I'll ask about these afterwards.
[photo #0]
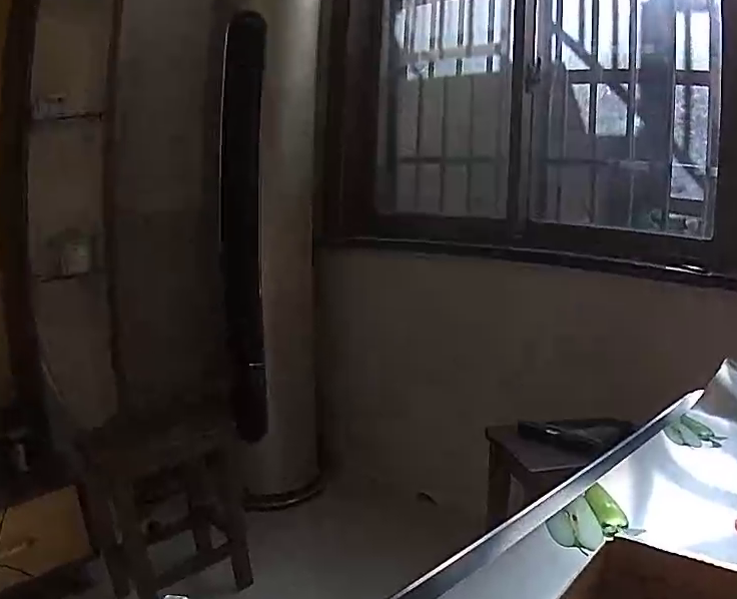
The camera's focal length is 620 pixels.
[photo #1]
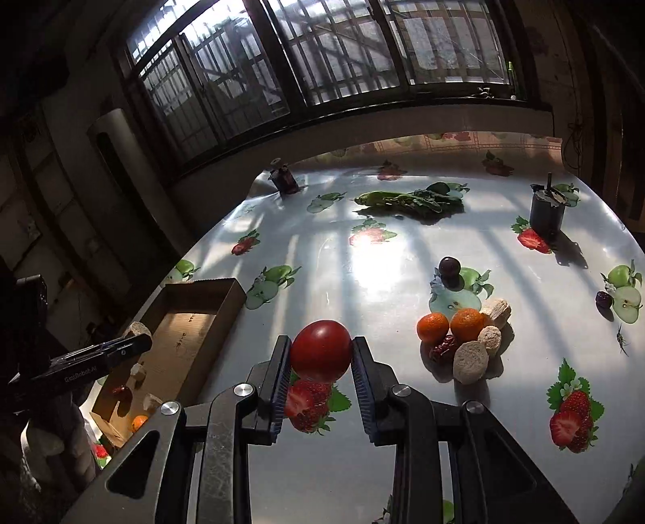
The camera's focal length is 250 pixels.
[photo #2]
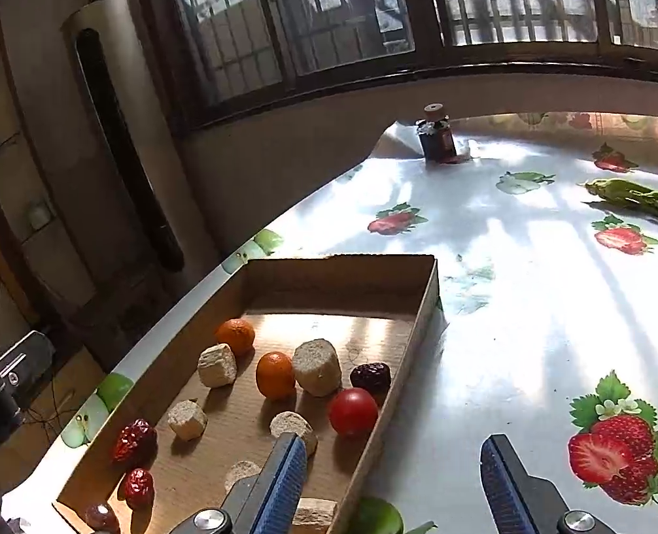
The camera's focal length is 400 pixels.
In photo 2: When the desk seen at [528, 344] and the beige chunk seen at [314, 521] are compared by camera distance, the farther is the desk.
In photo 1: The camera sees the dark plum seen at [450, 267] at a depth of 25 cm.
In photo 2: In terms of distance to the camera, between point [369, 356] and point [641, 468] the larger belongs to point [369, 356].
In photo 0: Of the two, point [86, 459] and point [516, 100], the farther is point [516, 100].
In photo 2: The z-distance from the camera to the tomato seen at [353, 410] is 22 cm.
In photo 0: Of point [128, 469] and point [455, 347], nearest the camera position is point [128, 469].
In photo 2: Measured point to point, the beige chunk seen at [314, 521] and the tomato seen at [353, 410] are 7 cm apart.
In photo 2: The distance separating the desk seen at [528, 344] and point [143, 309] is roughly 170 cm.
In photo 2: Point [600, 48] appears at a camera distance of 94 cm.
